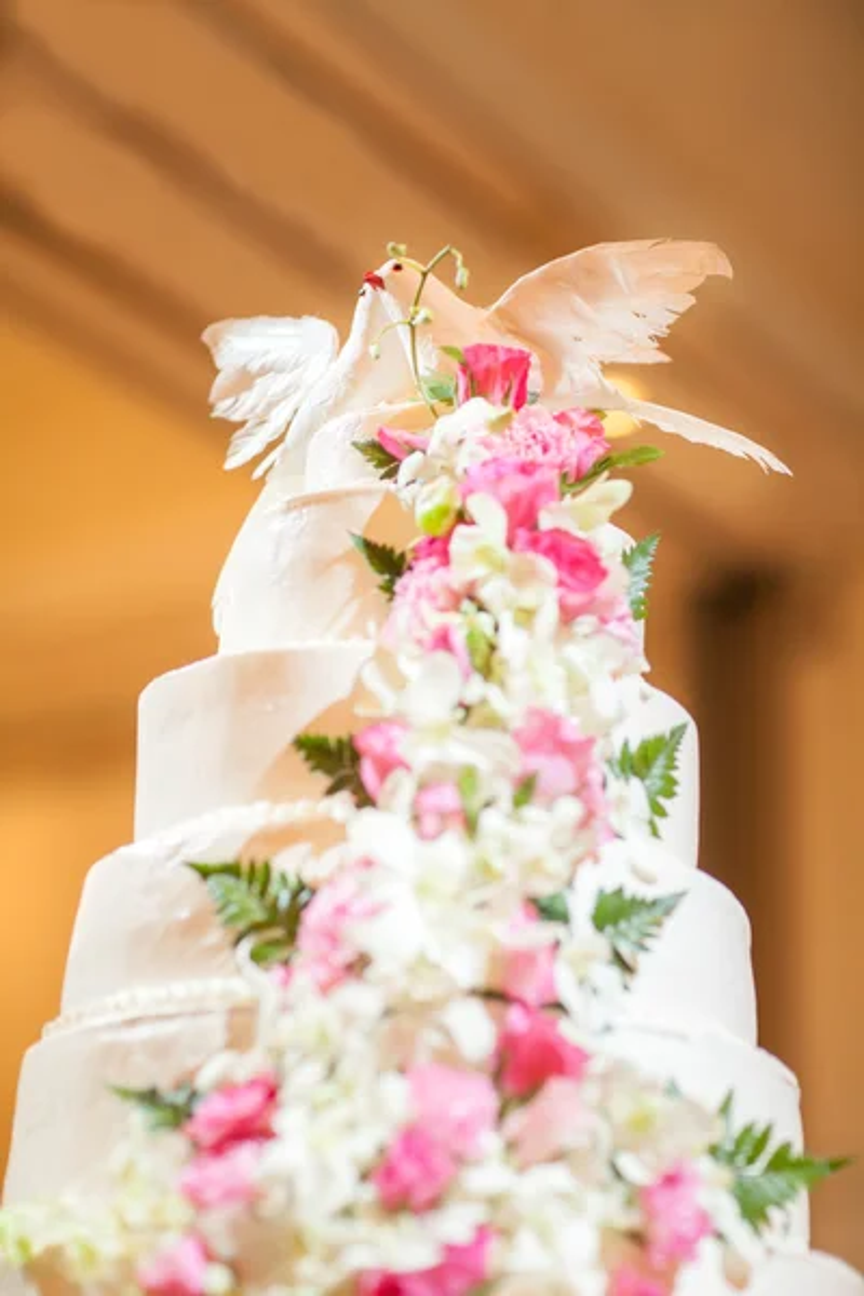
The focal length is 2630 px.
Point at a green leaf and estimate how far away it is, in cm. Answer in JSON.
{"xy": [767, 1169], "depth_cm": 120.4}
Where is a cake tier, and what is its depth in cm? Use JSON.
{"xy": [193, 945], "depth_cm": 138.3}
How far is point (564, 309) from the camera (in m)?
1.53
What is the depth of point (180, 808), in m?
1.45
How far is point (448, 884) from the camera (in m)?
1.15
